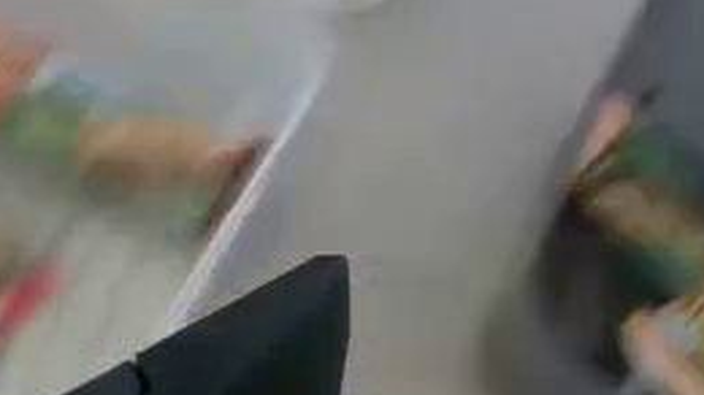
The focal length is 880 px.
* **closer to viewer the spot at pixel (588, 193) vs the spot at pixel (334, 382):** spot at pixel (334, 382)
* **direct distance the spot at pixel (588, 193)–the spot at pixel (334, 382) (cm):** 22.2
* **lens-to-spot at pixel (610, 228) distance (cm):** 30.6
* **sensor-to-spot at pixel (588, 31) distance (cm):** 34.1
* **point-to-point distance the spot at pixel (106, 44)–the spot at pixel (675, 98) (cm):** 19.9
